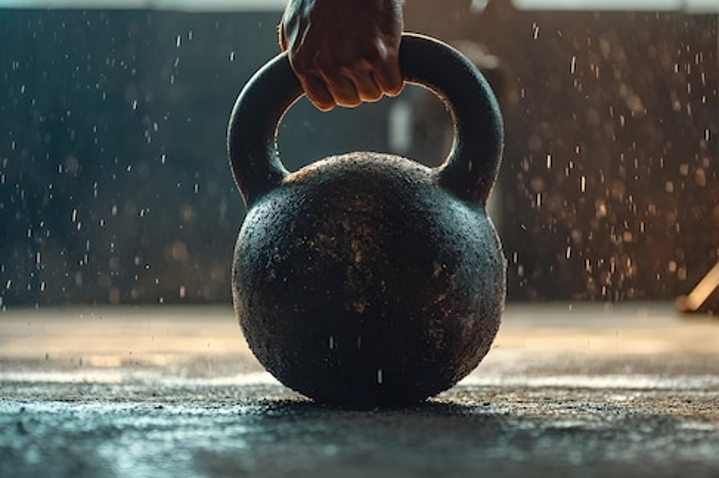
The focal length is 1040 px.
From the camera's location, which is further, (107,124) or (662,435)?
(107,124)

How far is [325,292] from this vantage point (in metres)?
1.74

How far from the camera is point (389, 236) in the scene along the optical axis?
1.75 meters

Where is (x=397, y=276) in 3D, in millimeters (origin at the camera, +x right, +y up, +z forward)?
(64, -63, 1729)

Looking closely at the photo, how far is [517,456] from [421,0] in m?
9.89

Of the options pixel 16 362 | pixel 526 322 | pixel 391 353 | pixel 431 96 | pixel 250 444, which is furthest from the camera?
pixel 431 96

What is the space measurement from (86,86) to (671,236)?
6240mm

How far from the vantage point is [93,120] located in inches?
424

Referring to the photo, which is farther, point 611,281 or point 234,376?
point 611,281

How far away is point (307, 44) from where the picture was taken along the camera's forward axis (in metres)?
1.86

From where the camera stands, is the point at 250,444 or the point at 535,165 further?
the point at 535,165

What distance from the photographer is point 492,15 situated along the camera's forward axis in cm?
977

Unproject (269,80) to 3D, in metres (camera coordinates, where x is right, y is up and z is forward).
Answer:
(-0.17, 0.30, 1.99)

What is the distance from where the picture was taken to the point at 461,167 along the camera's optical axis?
1.93m

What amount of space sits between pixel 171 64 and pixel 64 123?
4.09 ft

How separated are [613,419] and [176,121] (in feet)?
31.2

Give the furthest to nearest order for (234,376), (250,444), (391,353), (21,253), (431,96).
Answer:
(21,253) → (431,96) → (234,376) → (391,353) → (250,444)

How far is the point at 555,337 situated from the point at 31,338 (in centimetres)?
234

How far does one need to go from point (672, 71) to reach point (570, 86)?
1063 millimetres

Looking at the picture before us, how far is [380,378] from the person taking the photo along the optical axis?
1782 mm

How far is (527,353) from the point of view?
3.69 m

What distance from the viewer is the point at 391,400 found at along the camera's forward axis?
183 centimetres

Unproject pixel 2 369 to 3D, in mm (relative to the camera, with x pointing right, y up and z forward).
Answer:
(-1005, -368, 2971)
